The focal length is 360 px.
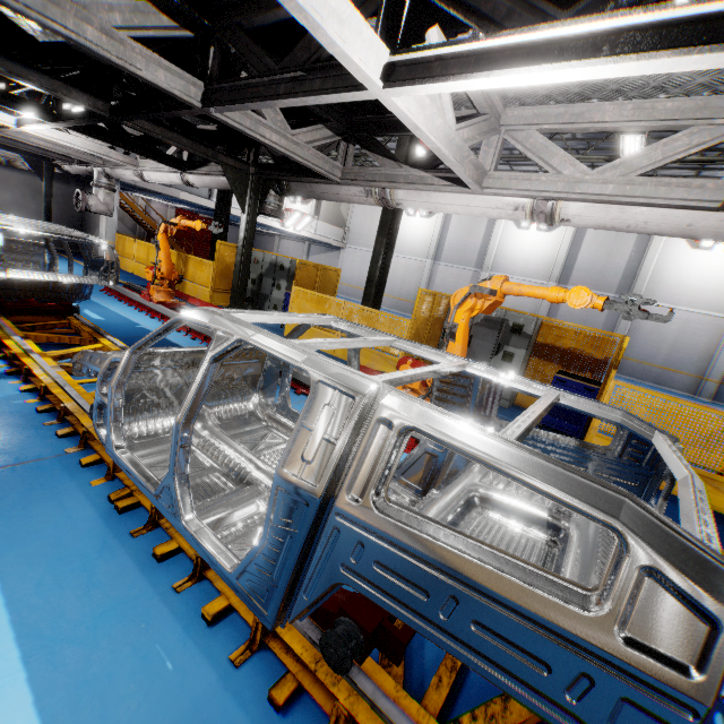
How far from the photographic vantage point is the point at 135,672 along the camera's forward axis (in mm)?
1947

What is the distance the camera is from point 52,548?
99.9 inches

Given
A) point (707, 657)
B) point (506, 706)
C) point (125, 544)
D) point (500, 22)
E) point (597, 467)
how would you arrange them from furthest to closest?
point (125, 544)
point (597, 467)
point (506, 706)
point (500, 22)
point (707, 657)

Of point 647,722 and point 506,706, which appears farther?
point 506,706

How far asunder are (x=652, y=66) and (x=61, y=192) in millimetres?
23862

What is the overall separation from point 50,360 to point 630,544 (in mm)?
6431

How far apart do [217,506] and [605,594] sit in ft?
8.15

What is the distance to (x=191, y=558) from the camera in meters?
2.62

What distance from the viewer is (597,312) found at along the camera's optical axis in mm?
19875

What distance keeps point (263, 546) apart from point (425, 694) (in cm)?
137

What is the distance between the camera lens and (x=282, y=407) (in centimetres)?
426

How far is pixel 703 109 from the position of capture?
287 centimetres

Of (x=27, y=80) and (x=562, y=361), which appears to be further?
(x=562, y=361)

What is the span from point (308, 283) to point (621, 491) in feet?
34.5

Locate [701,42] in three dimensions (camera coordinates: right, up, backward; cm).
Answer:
(134, 126, -143)

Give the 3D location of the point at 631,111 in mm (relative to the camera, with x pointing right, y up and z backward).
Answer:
(2325, 2159, -3119)

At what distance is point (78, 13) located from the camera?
249cm

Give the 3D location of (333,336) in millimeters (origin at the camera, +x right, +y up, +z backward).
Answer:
(-776, 684, -9734)

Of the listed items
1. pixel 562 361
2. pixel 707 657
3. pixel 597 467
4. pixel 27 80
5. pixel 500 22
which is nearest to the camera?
pixel 707 657

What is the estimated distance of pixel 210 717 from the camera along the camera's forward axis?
1835 mm

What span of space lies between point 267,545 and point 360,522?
62 centimetres

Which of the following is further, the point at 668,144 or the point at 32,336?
the point at 32,336

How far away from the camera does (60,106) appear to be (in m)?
5.37
